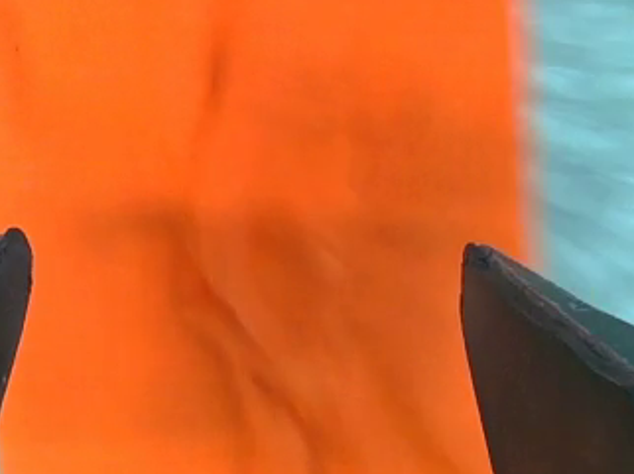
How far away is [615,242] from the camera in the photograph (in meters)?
0.280

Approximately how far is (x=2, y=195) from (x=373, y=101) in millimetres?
117

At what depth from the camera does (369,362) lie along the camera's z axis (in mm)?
256

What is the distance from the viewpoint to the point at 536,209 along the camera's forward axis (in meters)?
0.270

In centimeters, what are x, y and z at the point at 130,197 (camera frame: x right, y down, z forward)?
(-5.6, -1.2, 22.9)

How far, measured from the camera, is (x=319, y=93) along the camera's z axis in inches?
9.36

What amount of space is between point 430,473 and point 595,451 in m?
0.183

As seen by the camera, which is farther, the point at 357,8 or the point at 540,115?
the point at 540,115

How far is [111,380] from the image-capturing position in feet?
0.775

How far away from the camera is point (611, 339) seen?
0.327 feet

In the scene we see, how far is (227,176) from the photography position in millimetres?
235

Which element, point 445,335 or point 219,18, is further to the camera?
point 445,335

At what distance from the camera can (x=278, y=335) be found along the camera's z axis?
24.8cm

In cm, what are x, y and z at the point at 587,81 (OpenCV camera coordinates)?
(9.3, -5.4, 26.7)

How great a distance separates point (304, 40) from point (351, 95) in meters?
0.023

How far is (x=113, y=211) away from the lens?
0.228m

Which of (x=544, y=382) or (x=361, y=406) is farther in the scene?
(x=361, y=406)

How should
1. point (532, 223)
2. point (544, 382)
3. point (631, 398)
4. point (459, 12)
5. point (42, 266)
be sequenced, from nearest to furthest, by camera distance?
point (631, 398), point (544, 382), point (42, 266), point (459, 12), point (532, 223)

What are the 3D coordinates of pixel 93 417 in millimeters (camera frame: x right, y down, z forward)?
(-68, 55, 237)

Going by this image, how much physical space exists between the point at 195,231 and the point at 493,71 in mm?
111

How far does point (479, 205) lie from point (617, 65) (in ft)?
0.234

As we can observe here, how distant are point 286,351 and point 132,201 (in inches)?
2.68

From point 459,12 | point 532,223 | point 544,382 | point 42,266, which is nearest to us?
point 544,382
